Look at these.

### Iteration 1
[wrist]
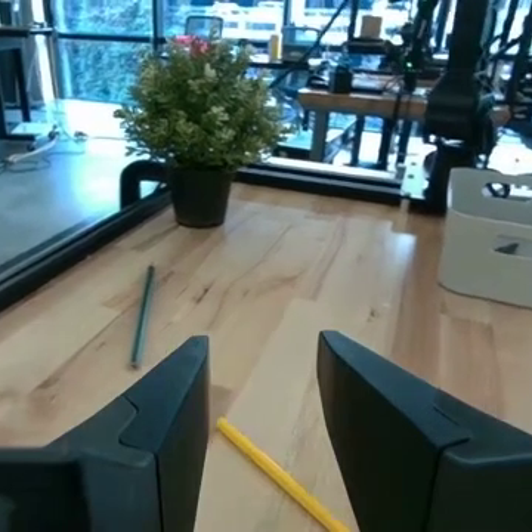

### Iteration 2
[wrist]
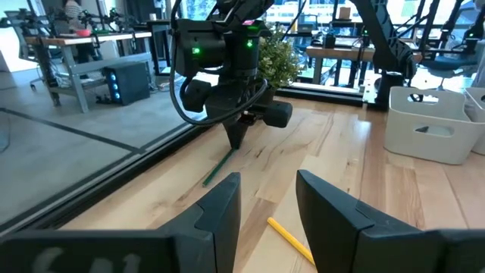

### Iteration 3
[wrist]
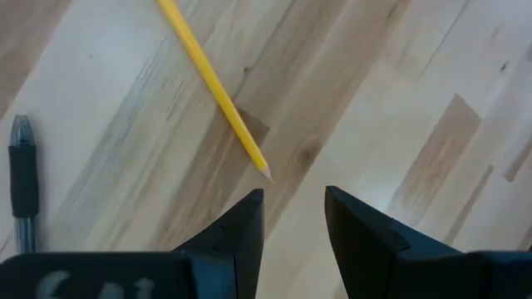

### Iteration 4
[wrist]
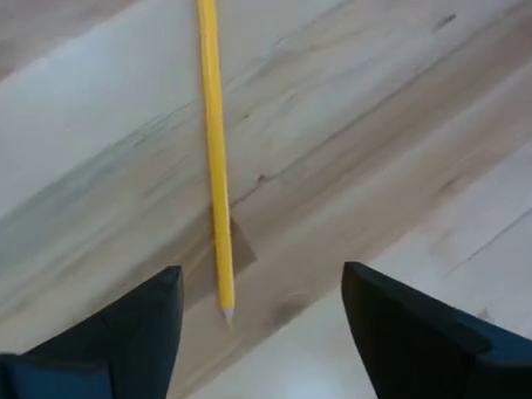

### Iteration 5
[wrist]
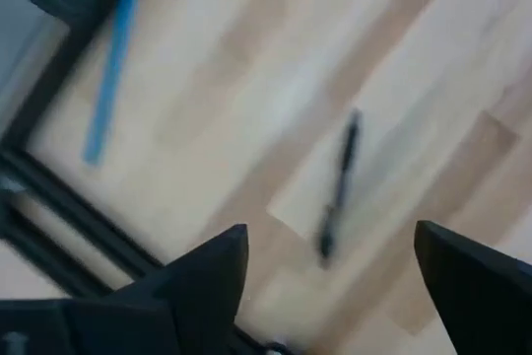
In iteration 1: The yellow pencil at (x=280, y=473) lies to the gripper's right.
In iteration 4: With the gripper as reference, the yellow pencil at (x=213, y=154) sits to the left.
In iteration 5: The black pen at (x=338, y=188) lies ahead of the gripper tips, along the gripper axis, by 16.9 centimeters.
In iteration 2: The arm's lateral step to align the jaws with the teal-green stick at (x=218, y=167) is 5.6 centimeters to the left.
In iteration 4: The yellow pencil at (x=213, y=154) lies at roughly 17.9 centimeters from the camera.
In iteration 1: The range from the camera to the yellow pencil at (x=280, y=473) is 27.5 centimeters.
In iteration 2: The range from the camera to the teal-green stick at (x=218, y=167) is 41.9 centimeters.
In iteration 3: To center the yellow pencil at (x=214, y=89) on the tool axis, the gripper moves 4.4 centimeters to the left and 3.4 centimeters up.
